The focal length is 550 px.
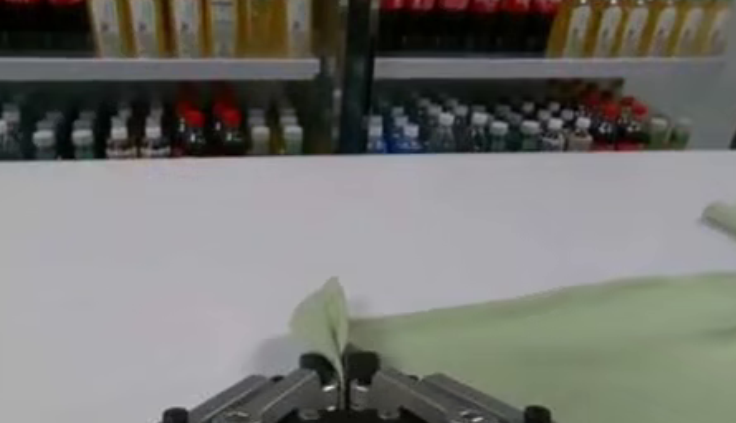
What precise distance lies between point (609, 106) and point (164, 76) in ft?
3.32

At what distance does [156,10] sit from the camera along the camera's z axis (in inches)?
38.62

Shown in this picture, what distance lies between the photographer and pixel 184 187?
361 millimetres

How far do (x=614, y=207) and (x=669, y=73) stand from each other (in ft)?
3.64

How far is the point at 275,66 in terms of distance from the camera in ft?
3.45

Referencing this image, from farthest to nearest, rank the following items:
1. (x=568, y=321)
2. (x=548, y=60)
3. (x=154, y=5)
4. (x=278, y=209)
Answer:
1. (x=548, y=60)
2. (x=154, y=5)
3. (x=278, y=209)
4. (x=568, y=321)

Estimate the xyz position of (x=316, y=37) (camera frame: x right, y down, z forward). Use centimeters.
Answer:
(-10.3, -34.1, 107.6)

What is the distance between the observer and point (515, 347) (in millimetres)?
272

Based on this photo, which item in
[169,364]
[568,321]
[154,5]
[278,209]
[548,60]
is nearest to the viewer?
[169,364]

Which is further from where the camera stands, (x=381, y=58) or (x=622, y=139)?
(x=622, y=139)

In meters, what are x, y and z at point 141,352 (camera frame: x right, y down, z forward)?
(-0.097, 0.061, 0.223)

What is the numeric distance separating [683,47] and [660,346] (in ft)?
4.21

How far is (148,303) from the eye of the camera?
0.25m

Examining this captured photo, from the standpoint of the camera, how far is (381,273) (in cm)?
30.2

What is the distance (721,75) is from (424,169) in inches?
50.18

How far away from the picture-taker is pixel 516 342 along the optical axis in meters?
0.27

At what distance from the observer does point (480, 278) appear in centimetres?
31.0

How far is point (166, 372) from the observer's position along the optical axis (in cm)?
21.6

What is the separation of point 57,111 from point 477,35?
3.020ft

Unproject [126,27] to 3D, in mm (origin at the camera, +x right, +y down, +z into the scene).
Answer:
(-451, -344, 981)

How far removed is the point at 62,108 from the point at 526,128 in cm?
105.1

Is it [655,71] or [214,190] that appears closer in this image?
[214,190]

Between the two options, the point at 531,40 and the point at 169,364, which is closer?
the point at 169,364
